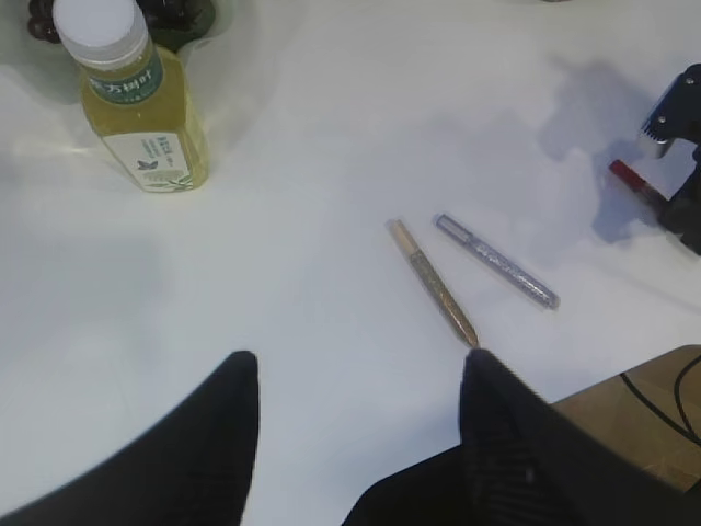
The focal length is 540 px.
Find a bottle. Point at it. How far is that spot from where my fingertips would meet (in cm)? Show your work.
Where the fingertips would meet: pixel (361, 387), depth ≈ 12.0 cm
Bottle: pixel (137, 104), depth ≈ 30.9 cm
Forward = object depth - fingertip depth = 30.9 - 12.0 = 18.9 cm
Right of the fingertips ≈ -12.4 cm
Down from the fingertips ≈ -11.2 cm
Distance = √(forward² + right² + down²) = √(18.9² + (-12.4)² + (-11.2)²) = 25.2 cm
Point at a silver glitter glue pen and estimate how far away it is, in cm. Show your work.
Pixel: (537, 290)
Opposite edges: (437, 218), (558, 306)
Span in the image = √((558 - 437)² + (306 - 218)²) = 150 px
Physical span ≈ 13.0 cm
Distance = focal length × physical span / span in the image = 540 × 13.0 / 150 = 46.8 cm
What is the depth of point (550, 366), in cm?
46.9
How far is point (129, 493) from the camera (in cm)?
6.7
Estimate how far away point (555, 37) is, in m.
0.54
